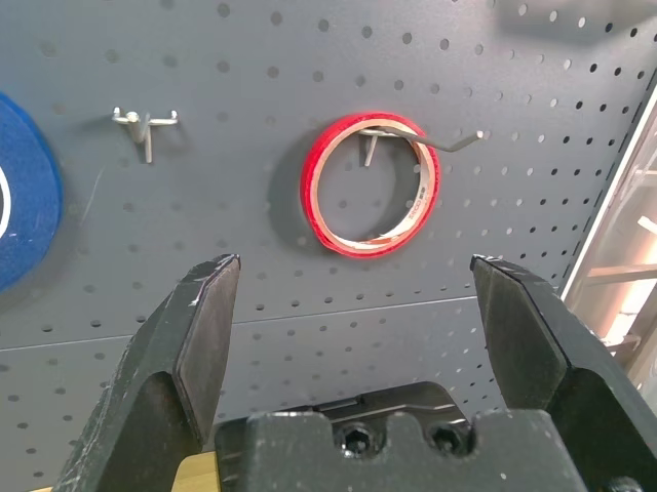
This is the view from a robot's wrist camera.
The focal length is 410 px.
Prompt: Need to know if the point at (617, 463) is further from the camera than the point at (567, 271).
Response: no

Prompt: Distance from the point at (166, 258) to the point at (208, 182)? Roughly is fine.
Response: 53 mm

Prompt: Camera distance of the point at (448, 65)? Roughly is fine.
Response: 244 mm

Prompt: How much distance lies between the point at (567, 271) and the point at (617, 463), point to point? Roughly is fine.
Response: 349 mm

Prompt: From where the camera stands, is the point at (314, 213) or the point at (206, 340) closer?
Response: the point at (206, 340)

Prompt: What depth would a depth sensor at the camera report for the point at (166, 258)? Roughly is fine.
Response: 239 mm

Prompt: Work out how far the point at (208, 182) is from the camera's viewpoint. Roughly is fine.
Response: 228 mm

Prompt: Find the real distance, not the image one, between the point at (206, 340) and the point at (314, 213). Roughly is fine.
Response: 155 mm

